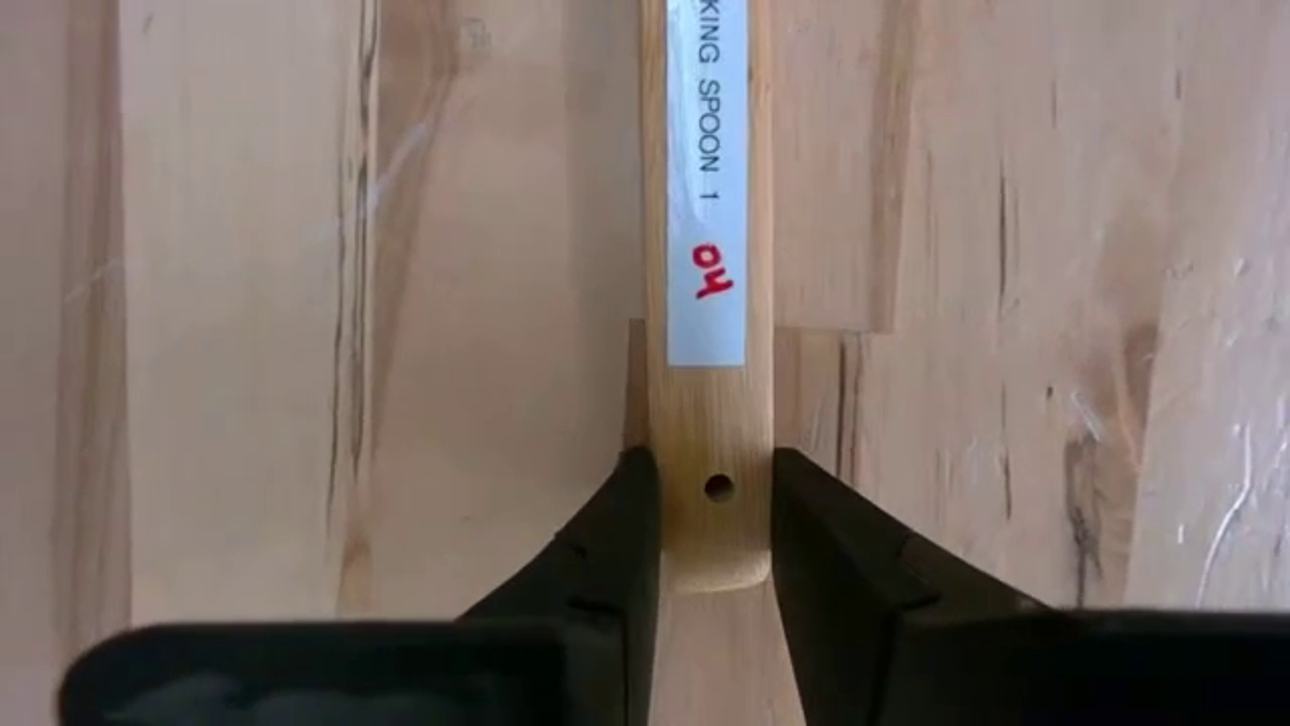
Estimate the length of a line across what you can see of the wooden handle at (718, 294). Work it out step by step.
Real size ≈ 1.8 cm
Endpoints: (648, 295), (771, 294)
Size in the image = √((771 − 648)² + (295 − 294)²) = 123 px
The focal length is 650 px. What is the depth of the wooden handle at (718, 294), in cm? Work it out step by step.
Depth = focal length × real size / size in the image = 650 × 1.8 / 123 = 9.5 cm
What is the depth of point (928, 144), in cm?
9.8
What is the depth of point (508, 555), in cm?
10.8
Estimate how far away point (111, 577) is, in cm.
10.9
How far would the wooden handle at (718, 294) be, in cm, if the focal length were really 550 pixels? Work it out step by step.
Depth = focal length × real size / size in the image = 550 × 1.8 / 123 = 8.0 cm
